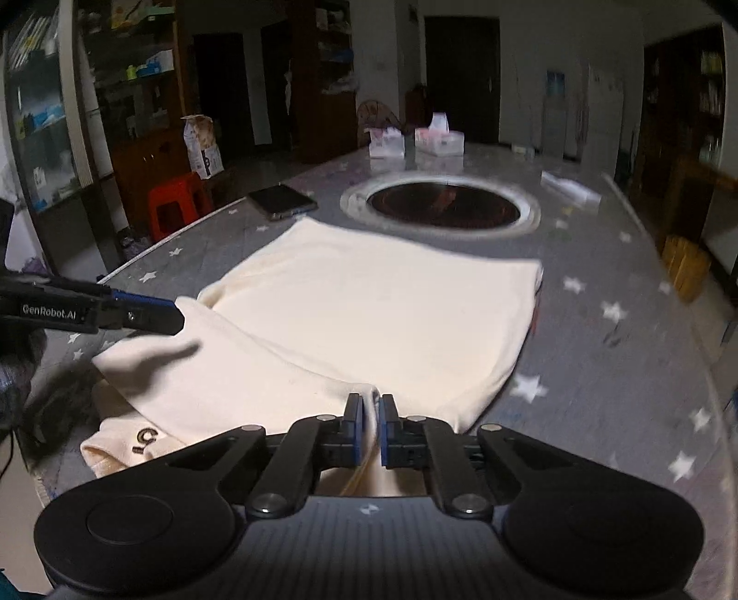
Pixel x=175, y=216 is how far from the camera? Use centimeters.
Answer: approximately 171.7 cm
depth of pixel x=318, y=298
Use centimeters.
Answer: approximately 29.0 cm
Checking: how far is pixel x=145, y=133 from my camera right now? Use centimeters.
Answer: approximately 168.1 cm
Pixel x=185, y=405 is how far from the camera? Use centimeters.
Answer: approximately 17.1 cm
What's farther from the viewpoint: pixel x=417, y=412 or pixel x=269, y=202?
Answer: pixel x=269, y=202
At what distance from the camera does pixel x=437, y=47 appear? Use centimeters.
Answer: approximately 357.5 cm
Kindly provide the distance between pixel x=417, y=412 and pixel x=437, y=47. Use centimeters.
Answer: approximately 519.1 cm
